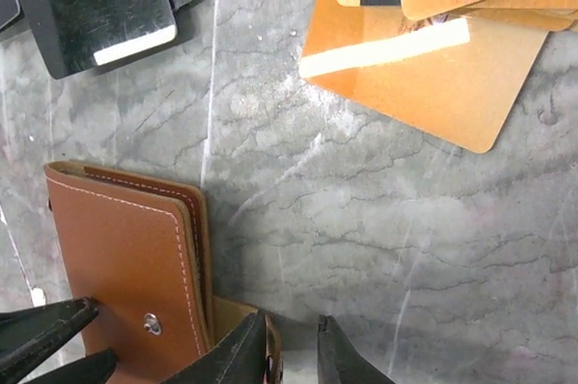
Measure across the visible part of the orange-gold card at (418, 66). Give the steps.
Physical size ≈ 5.4 cm
Endpoints: (307, 38), (518, 93)
Size in the image = √((518 - 307)² + (93 - 38)²) = 218 px
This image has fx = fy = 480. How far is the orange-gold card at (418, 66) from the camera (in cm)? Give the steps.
Distance = focal length · physical size / size in the image = 480 · 5.4 / 218 = 11.9 cm
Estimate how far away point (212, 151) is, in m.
0.153
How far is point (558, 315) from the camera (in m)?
0.120
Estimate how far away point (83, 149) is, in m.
0.183
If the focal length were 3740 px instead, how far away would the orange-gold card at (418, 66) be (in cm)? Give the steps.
Distance = focal length · physical size / size in the image = 3740 · 5.4 / 218 = 92.6 cm
